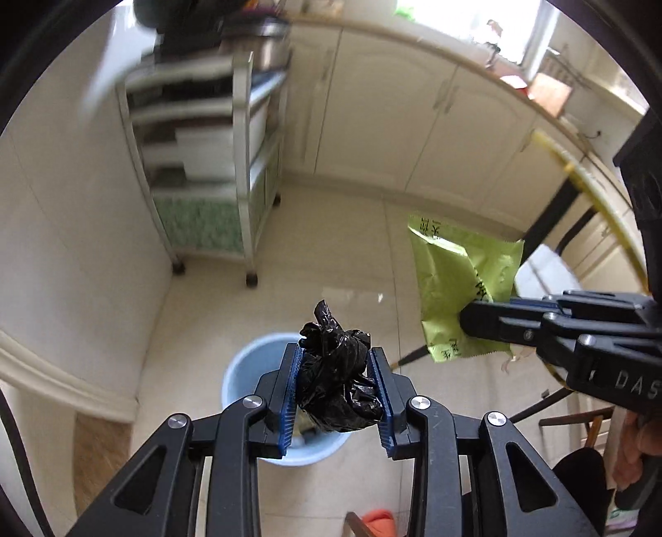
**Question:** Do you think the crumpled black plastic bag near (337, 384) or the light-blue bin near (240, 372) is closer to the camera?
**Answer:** The crumpled black plastic bag

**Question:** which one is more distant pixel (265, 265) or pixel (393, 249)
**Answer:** Pixel (393, 249)

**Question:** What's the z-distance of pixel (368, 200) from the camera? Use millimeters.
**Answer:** 1231 mm

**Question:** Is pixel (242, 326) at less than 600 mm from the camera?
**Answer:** No

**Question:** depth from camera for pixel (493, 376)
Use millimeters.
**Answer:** 837 mm

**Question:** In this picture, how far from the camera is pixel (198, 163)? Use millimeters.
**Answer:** 554 mm

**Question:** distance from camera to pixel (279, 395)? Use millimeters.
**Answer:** 84 mm

